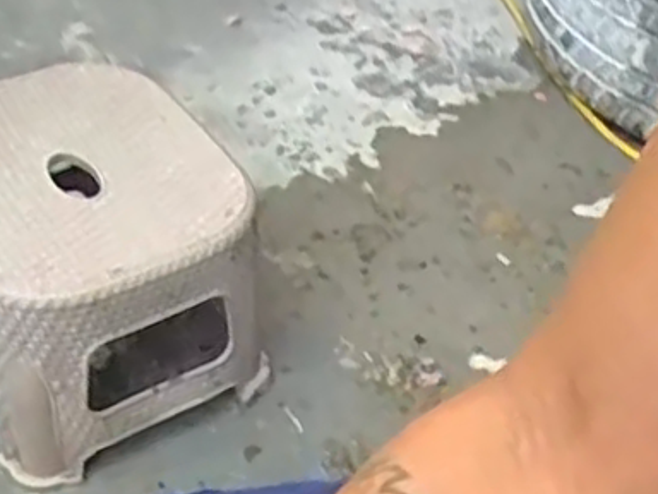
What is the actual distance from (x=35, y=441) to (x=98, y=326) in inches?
4.59

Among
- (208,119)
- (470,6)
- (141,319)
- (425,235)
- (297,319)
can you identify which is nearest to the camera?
(141,319)

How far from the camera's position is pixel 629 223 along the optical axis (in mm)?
285

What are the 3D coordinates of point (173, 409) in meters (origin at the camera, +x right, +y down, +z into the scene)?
(-0.119, 0.124, 0.792)

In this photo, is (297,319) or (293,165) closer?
(297,319)

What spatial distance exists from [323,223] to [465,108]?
305mm

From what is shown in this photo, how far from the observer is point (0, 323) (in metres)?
0.687

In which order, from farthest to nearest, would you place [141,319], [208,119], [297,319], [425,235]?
[208,119] > [425,235] > [297,319] > [141,319]

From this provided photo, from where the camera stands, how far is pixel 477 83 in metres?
1.291

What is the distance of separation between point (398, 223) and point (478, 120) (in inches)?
9.15

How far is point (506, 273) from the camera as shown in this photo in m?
1.011

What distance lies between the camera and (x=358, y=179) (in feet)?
3.633

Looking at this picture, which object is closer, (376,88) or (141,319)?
(141,319)

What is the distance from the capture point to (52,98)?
803mm

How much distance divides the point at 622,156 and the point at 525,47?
0.816ft

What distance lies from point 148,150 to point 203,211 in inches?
3.41

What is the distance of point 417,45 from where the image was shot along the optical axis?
4.391 feet

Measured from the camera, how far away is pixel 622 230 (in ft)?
0.945

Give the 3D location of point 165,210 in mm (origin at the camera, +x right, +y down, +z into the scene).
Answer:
(-119, -27, 754)

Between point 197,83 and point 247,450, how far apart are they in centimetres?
51.7

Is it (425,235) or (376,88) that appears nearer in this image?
(425,235)

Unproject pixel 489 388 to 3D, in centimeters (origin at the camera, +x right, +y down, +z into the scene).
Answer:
(4.9, 4.3, 31.9)

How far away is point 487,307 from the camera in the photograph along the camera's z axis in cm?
98.1
